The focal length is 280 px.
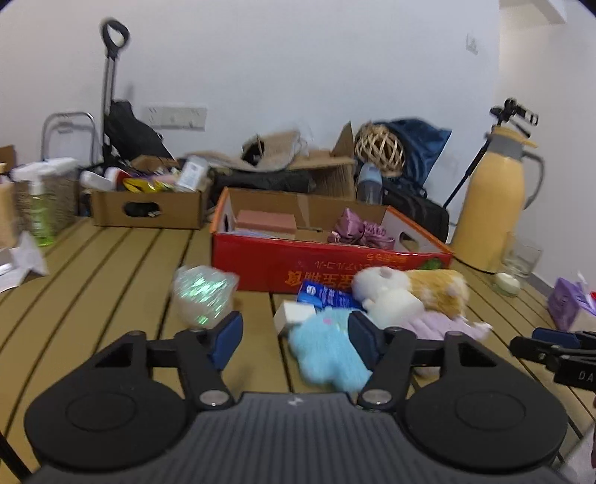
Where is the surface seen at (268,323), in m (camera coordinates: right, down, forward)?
(-0.029, 0.077, 0.277)

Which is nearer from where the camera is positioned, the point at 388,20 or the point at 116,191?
the point at 116,191

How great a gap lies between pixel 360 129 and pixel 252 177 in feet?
1.987

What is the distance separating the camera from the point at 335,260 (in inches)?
12.57

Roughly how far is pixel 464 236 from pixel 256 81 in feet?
2.815

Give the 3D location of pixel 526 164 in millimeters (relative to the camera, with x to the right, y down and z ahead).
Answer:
(1645, -603, 1415)

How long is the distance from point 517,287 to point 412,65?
1019mm

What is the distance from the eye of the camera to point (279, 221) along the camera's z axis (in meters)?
0.470

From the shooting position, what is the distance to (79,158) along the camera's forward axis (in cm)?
82.8

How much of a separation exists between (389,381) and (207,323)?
0.653 feet

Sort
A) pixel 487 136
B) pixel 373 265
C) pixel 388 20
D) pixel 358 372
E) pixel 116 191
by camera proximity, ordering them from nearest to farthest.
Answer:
pixel 358 372, pixel 373 265, pixel 116 191, pixel 487 136, pixel 388 20

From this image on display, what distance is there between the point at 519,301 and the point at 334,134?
87.4 cm

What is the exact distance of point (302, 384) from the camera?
0.213 meters

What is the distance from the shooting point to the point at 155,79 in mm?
797

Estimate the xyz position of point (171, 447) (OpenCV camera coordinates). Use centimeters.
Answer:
(-2.5, 3.9, 4.0)

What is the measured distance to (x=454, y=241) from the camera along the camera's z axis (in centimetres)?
55.3

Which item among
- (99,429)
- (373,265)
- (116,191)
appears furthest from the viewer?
(116,191)

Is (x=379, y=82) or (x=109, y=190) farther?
(x=379, y=82)

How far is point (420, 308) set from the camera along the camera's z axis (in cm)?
25.6

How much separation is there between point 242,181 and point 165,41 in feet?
2.490

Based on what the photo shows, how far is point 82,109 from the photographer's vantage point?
757 mm

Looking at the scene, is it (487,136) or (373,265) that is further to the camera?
(487,136)

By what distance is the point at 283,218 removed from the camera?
48.3 centimetres
